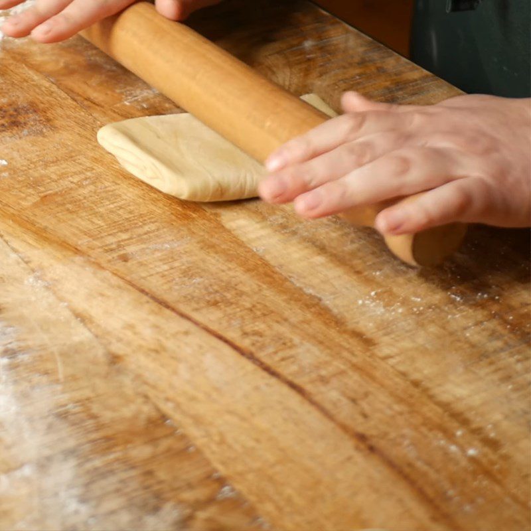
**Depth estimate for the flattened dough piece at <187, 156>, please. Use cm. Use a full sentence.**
The camera sees the flattened dough piece at <187, 156> at a depth of 71.0 cm.

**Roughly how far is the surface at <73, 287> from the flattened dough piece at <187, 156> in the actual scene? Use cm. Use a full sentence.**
The distance from the surface at <73, 287> to the flattened dough piece at <187, 156> is 12.1 cm.

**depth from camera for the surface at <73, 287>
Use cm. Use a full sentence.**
The camera's distance to the surface at <73, 287> comes out to 62.8 cm.

